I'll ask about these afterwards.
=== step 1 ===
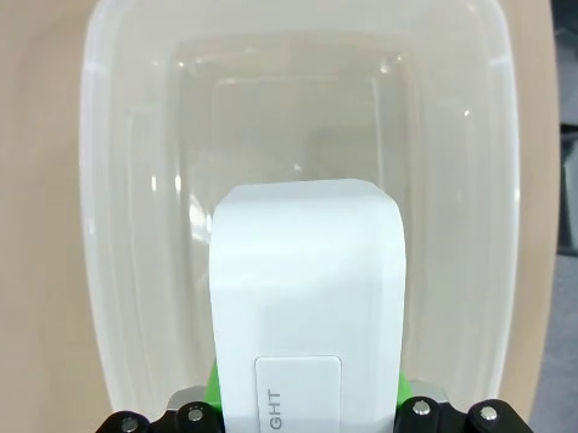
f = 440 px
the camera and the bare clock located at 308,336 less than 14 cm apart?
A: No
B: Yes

B

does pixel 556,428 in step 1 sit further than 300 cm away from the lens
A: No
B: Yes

A

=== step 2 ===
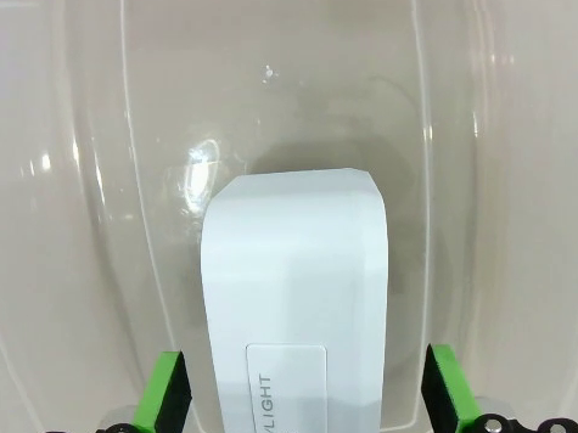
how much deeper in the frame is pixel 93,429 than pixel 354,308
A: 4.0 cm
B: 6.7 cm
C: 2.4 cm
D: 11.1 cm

D

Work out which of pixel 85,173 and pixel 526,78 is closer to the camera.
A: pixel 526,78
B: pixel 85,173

A

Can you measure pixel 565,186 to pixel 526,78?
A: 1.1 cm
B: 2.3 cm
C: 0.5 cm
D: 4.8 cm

D

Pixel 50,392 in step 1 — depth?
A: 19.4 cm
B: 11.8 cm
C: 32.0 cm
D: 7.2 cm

C

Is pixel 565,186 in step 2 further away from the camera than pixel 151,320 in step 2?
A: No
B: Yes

A

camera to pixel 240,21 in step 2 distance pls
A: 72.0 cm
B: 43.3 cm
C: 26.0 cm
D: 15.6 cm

D

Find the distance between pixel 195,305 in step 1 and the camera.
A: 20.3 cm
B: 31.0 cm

B

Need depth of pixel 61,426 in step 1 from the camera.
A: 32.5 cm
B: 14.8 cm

A

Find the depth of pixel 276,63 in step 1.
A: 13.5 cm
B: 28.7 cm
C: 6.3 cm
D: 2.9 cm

B

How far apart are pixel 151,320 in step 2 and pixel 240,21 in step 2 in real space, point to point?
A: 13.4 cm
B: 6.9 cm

A

